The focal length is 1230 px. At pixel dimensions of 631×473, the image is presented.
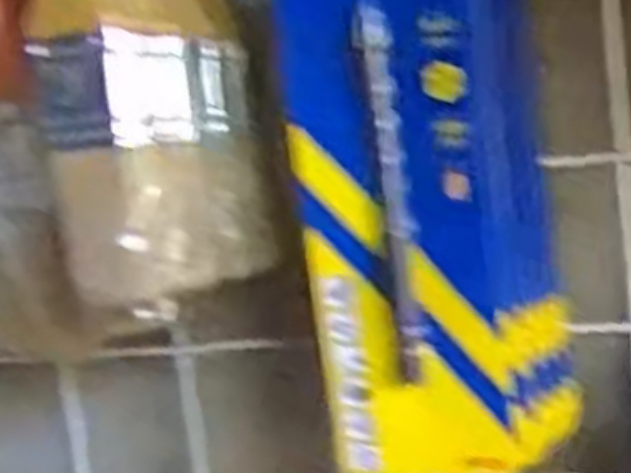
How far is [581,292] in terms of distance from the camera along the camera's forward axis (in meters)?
0.404

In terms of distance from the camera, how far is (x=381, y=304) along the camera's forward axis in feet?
1.090

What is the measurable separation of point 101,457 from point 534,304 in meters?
0.199

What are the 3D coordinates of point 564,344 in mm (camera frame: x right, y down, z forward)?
(72, 31, 350)

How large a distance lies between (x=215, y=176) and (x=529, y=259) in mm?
91

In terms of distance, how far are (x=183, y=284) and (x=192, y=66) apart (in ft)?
0.200

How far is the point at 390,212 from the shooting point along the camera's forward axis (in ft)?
1.068

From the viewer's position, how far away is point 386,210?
326 mm

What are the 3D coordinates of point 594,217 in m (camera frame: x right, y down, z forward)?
(0.092, -0.007, 0.400)

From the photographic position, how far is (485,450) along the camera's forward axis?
326 millimetres

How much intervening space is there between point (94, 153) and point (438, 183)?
0.085 meters

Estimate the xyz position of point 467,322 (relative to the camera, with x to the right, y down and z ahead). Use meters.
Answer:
(0.040, 0.023, 0.321)

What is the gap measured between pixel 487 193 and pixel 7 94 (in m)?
0.132

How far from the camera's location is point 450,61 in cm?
31.1

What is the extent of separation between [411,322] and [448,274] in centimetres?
1.7

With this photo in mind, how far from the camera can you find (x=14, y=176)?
373 mm

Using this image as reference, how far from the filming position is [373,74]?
320mm

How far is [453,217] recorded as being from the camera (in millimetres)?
320
